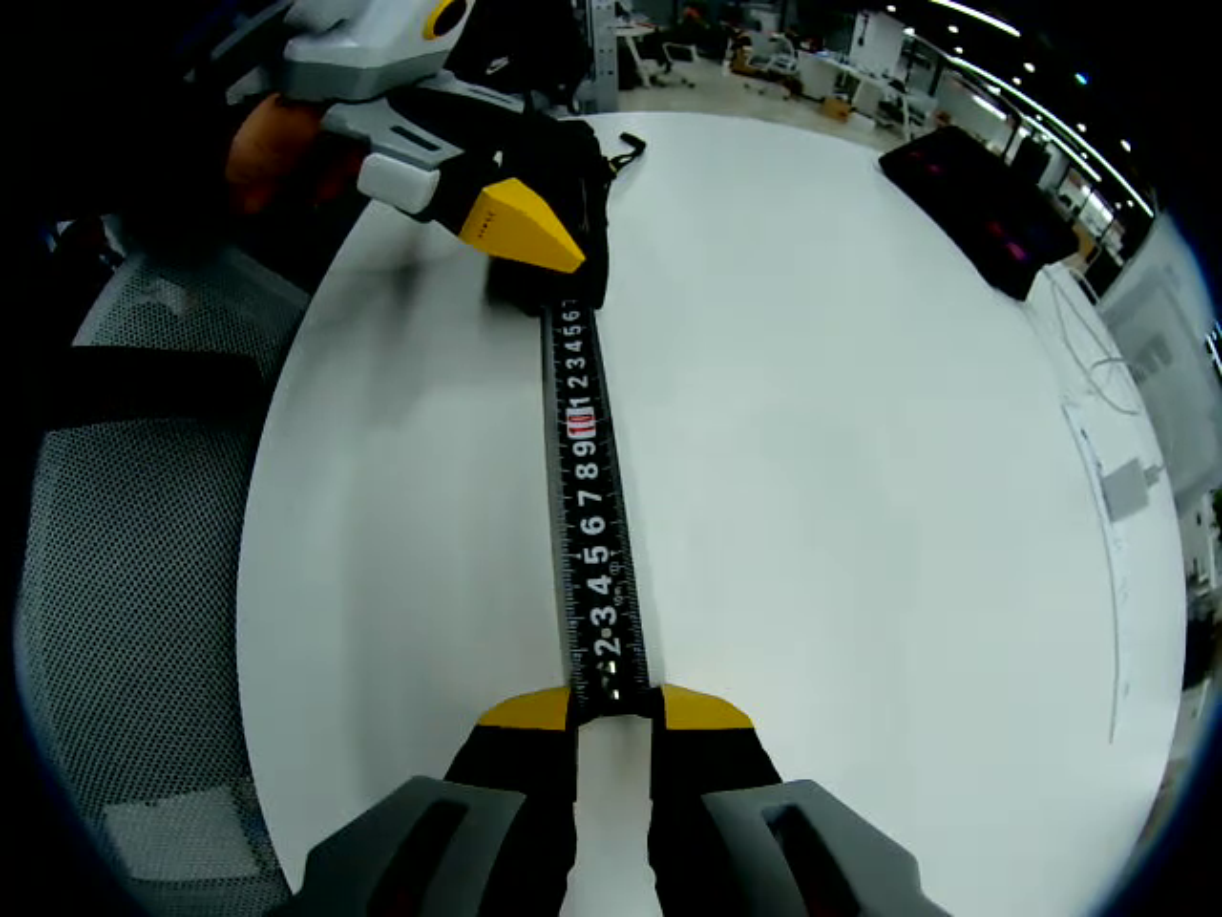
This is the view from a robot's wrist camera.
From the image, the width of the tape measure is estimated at 2.3cm.
